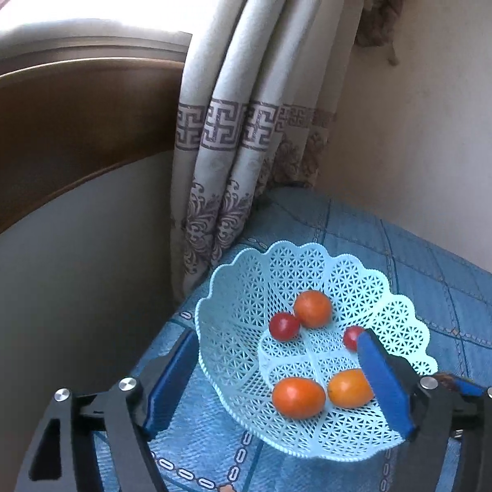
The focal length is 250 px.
| the woven blue cloth camera distance (inches) | 12.5 |
| the glossy red tomato near (284,325) depth estimate (inches) | 8.8 |
| the glossy red tomato near (284,325) real width (inches) | 1.1 |
